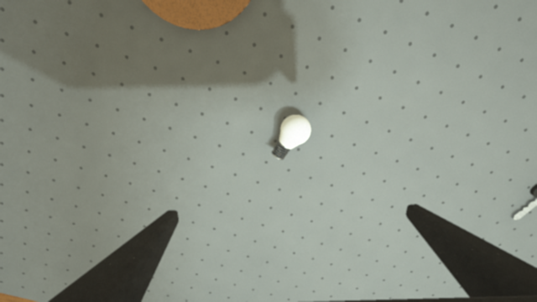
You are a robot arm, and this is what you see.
(1) the spot at (357, 110) relative to the jaws, all three axes please
(Unit: inches)
Solution: 2 inches right, 1 inch up, 4 inches forward
(2) the spot at (110, 28) relative to the jaws, all three axes please
(Unit: inches)
Solution: 5 inches left, 3 inches up, 4 inches forward
(3) the spot at (73, 132) relative to the jaws, all three axes please
(Unit: inches)
Solution: 7 inches left, 0 inches up, 5 inches forward
(4) Along the approach direction, how far must the gripper still advance to reach the key at (528, 205) in inches?
Solution: About 4 inches
(5) How far off are the gripper fingertips from the bulb at (291, 135) in inches?
Solution: About 4 inches
(6) sideways offset the key at (528, 205) vs gripper
(Unit: inches)
Solution: 9 inches right
